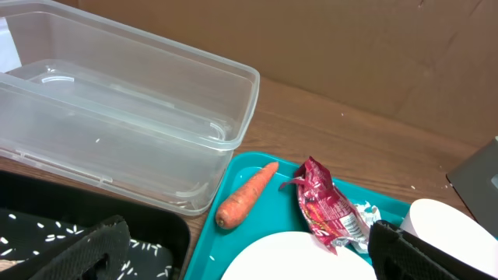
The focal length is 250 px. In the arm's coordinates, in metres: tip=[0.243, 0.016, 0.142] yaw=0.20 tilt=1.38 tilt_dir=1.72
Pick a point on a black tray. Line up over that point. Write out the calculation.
Black tray: pixel (63, 203)
Spot straight below the gripper: below the picture
Gap right in the picture ~ -0.126 m
Gap up in the picture ~ 0.081 m
Picture right, in the arm's axes = (cos(yaw), sin(yaw)) = (cos(0.20), sin(0.20)) = (0.980, 0.199)
Picture up, in the arm's axes = (-sin(yaw), cos(yaw)) = (-0.199, 0.980)
Move = gap right * picture right + gap up * picture up = -0.126 * (0.980, 0.199) + 0.081 * (-0.199, 0.980) = (-0.140, 0.054) m
Goal = tip + move = (0.243, 0.016) + (-0.140, 0.054) = (0.103, 0.070) m
Distance to move = sqrt((-0.140)**2 + 0.054**2) = 0.150 m
Lined up to begin with (within 0.02 m)? 0.150 >= 0.02, so no
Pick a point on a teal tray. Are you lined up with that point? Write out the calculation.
Teal tray: pixel (275, 216)
Spot straight below the gripper: below the picture
Gap right in the picture ~ 0.079 m
Gap up in the picture ~ 0.126 m
Picture right, in the arm's axes = (cos(yaw), sin(yaw)) = (cos(0.20), sin(0.20)) = (0.980, 0.199)
Picture up, in the arm's axes = (-sin(yaw), cos(yaw)) = (-0.199, 0.980)
Move = gap right * picture right + gap up * picture up = 0.079 * (0.980, 0.199) + 0.126 * (-0.199, 0.980) = (0.052, 0.139) m
Goal = tip + move = (0.243, 0.016) + (0.052, 0.139) = (0.295, 0.155) m
Distance to move = sqrt(0.052**2 + 0.139**2) = 0.148 m
Lined up (within 0.02 m)? 0.148 >= 0.02, so no
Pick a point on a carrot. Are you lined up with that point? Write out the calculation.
Carrot: pixel (234, 209)
Spot straight below the gripper: below the picture
Gap right in the picture ~ 0.022 m
Gap up in the picture ~ 0.103 m
Picture right, in the arm's axes = (cos(yaw), sin(yaw)) = (cos(0.20), sin(0.20)) = (0.980, 0.199)
Picture up, in the arm's axes = (-sin(yaw), cos(yaw)) = (-0.199, 0.980)
Move = gap right * picture right + gap up * picture up = 0.022 * (0.980, 0.199) + 0.103 * (-0.199, 0.980) = (0.001, 0.105) m
Goal = tip + move = (0.243, 0.016) + (0.001, 0.105) = (0.244, 0.121) m
Distance to move = sqrt(0.001**2 + 0.105**2) = 0.105 m
Lined up (within 0.02 m)? 0.105 >= 0.02, so no
